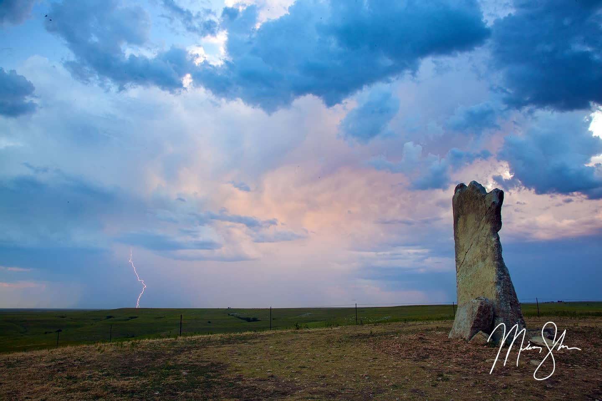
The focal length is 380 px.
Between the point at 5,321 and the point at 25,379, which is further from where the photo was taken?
the point at 5,321

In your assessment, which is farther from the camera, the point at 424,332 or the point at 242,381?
the point at 424,332

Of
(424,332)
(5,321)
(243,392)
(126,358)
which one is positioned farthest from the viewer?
(5,321)

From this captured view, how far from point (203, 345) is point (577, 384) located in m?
16.2

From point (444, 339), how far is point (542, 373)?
19.1 feet

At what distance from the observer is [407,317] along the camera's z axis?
125 ft

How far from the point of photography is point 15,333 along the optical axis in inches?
2130

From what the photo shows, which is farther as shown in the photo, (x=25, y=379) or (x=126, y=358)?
(x=126, y=358)

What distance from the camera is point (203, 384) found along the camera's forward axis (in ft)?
37.1

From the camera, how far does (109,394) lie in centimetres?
1045

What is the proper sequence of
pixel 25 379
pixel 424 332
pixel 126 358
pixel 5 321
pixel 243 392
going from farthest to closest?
pixel 5 321, pixel 424 332, pixel 126 358, pixel 25 379, pixel 243 392

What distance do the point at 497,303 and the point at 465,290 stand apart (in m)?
2.49

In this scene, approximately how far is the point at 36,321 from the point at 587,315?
81.7 metres

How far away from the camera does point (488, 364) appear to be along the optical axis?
12359 millimetres

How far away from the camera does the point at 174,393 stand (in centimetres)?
1041

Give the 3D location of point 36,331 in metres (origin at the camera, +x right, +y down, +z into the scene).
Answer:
(-39.85, 19.78, 56.72)

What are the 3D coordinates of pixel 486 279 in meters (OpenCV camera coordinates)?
(8.23, 3.49, 16.64)

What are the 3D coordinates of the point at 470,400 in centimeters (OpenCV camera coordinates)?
(404, 478, 897)

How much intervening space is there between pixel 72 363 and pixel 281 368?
8832mm

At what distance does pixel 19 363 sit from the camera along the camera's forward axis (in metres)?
15.9

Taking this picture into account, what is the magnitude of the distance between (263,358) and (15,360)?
11326 millimetres

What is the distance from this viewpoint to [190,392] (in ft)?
34.6

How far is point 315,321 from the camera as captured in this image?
161 ft
